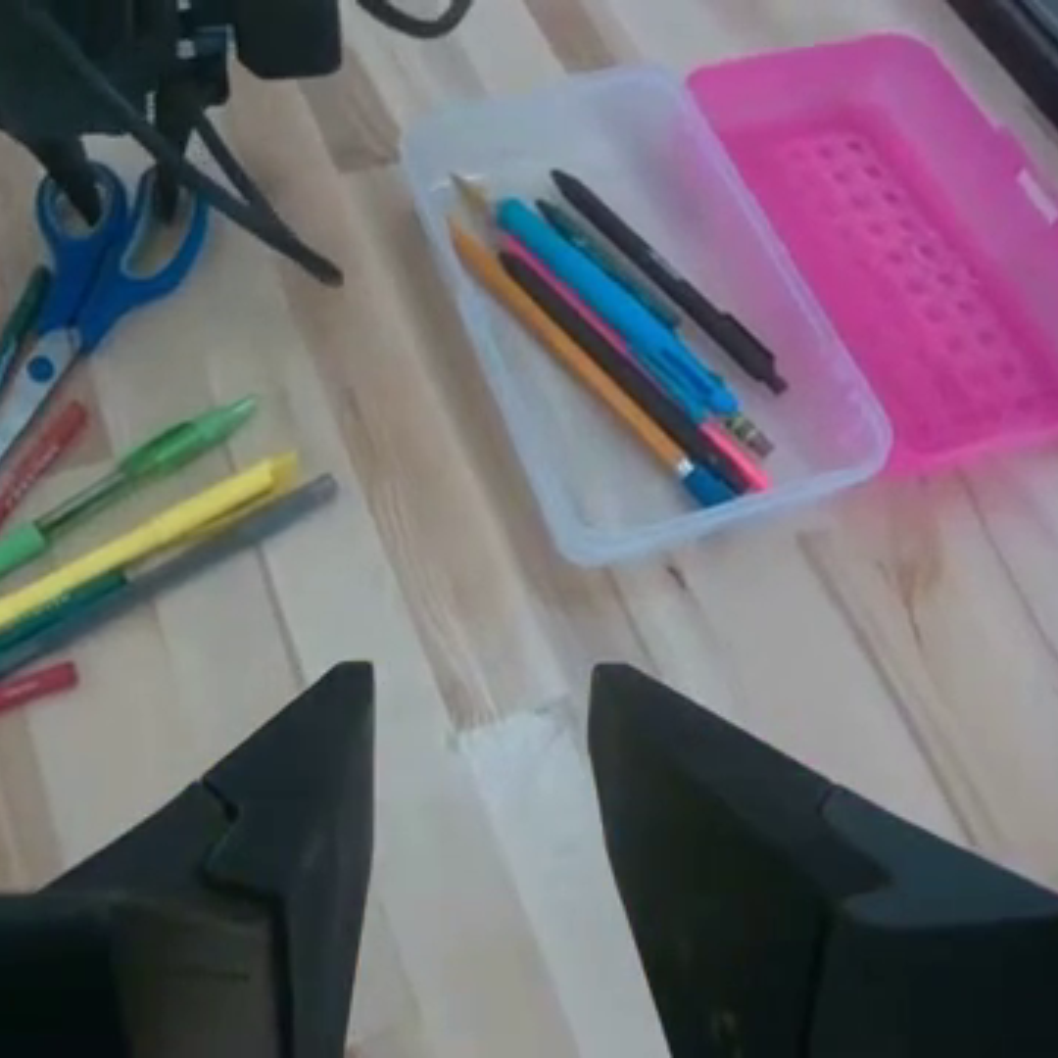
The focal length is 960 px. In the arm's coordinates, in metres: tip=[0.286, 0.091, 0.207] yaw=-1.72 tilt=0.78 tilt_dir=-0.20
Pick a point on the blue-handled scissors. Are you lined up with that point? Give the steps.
Blue-handled scissors: at (107, 280)
Going straight down, the gripper lands at: (390, 868)
Gap right in the picture ~ -0.121 m
Gap up in the picture ~ 0.234 m
Picture right, in the arm's axes = (cos(yaw), sin(yaw)) = (cos(-1.72), sin(-1.72)) = (-0.149, -0.989)
Picture up, in the arm's axes = (-sin(yaw), cos(yaw)) = (0.989, -0.149)
Move = gap right * picture right + gap up * picture up = -0.121 * (-0.149, -0.989) + 0.234 * (0.989, -0.149) = (0.249, 0.085) m
New position = tip + move = (0.286, 0.091) + (0.249, 0.085) = (0.535, 0.176) m
Distance to move = sqrt(0.249**2 + 0.085**2) = 0.263 m
Lined up (within 0.02 m)? 0.263 >= 0.02, so no
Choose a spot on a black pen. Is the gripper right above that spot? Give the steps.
Black pen: at (739, 342)
Going straight down, the gripper lands at: (390, 868)
Gap right in the picture ~ 0.143 m
Gap up in the picture ~ 0.206 m
Picture right, in the arm's axes = (cos(yaw), sin(yaw)) = (cos(-1.72), sin(-1.72)) = (-0.149, -0.989)
Picture up, in the arm's axes = (-sin(yaw), cos(yaw)) = (0.989, -0.149)
Move = gap right * picture right + gap up * picture up = 0.143 * (-0.149, -0.989) + 0.206 * (0.989, -0.149) = (0.182, -0.172) m
New position = tip + move = (0.286, 0.091) + (0.182, -0.172) = (0.468, -0.081) m
Distance to move = sqrt(0.182**2 + (-0.172)**2) = 0.250 m
Lined up (within 0.02 m)? 0.250 >= 0.02, so no
